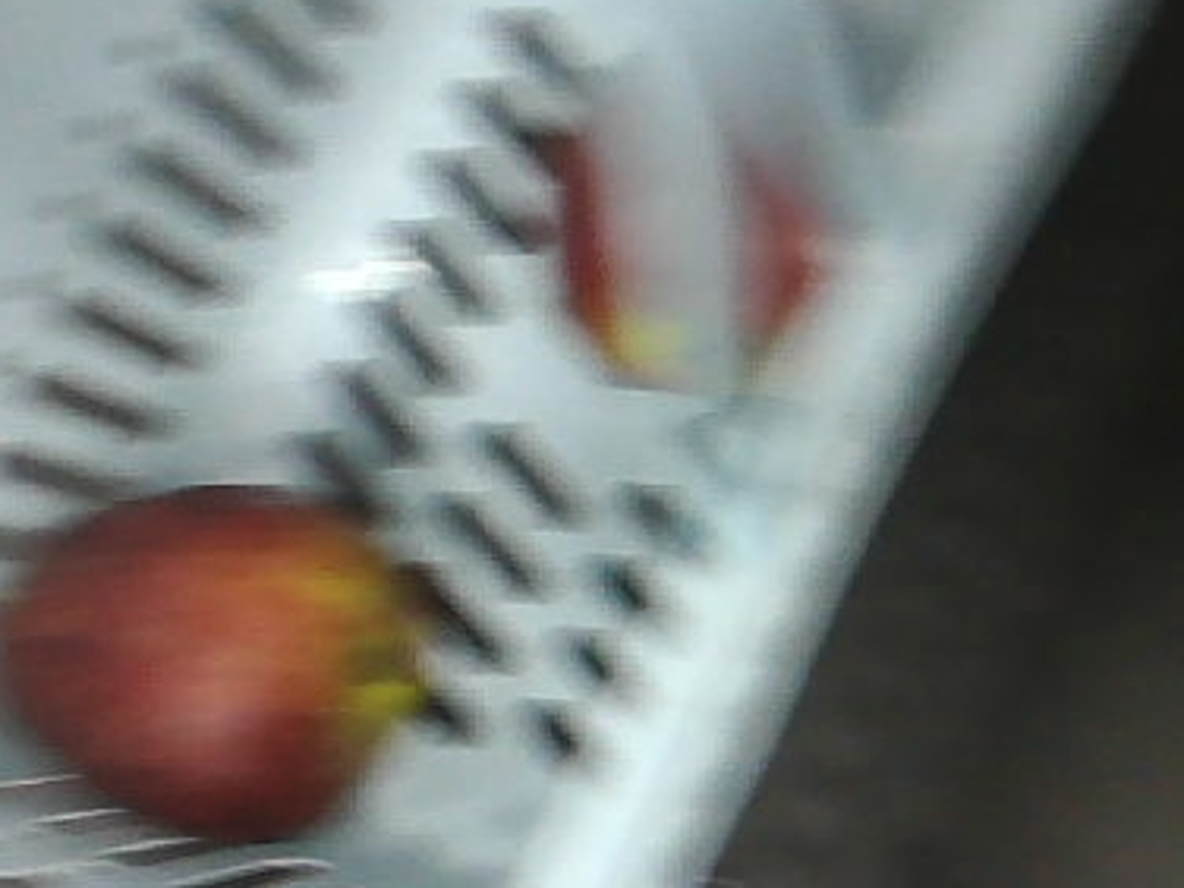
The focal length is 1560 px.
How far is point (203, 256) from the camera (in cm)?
31.2
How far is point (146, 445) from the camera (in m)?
0.321
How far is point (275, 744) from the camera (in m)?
0.304
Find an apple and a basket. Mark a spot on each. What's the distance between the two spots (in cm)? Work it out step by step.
Apple: at (212, 640), depth ≈ 29.9 cm
Basket: at (165, 222), depth ≈ 29.9 cm
Gap in the image plane ≈ 8.0 cm
Depth gap = 29.9 - 29.9 = 0.0 cm
Total distance = sqrt(gap in the image plane^2 + depth gap^2) = sqrt(8.0^2 + 0.0^2) = 8.0 cm
